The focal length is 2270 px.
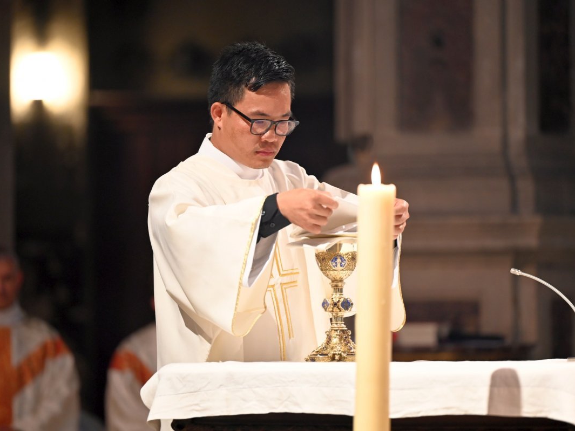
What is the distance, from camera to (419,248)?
541 inches

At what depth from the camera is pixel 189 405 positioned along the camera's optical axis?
15.3 feet

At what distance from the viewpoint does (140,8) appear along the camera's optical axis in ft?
62.2

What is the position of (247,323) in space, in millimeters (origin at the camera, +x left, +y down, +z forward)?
(97, 263, 5524)

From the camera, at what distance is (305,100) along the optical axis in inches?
736

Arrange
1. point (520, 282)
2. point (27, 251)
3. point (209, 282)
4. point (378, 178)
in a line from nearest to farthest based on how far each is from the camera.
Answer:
1. point (378, 178)
2. point (209, 282)
3. point (520, 282)
4. point (27, 251)

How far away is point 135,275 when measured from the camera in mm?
18896

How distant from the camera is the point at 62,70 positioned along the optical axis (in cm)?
1837

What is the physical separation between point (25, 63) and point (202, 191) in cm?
1208

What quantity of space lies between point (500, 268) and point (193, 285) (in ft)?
27.4

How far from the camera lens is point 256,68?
616 cm

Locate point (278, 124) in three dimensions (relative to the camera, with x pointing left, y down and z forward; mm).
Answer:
(23, -246, 6168)

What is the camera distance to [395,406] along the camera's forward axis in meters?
4.53

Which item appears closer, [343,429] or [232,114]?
[343,429]

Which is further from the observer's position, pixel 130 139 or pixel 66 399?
pixel 130 139

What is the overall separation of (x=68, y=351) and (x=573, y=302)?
11.1 feet

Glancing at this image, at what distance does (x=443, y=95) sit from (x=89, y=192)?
17.4 ft

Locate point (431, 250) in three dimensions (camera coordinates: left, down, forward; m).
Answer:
(-0.87, 0.21, 13.75)

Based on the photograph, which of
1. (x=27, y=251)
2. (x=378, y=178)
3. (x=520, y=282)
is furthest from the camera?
(x=27, y=251)

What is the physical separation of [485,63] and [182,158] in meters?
5.64

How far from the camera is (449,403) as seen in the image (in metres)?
4.47

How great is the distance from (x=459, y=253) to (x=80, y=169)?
215 inches
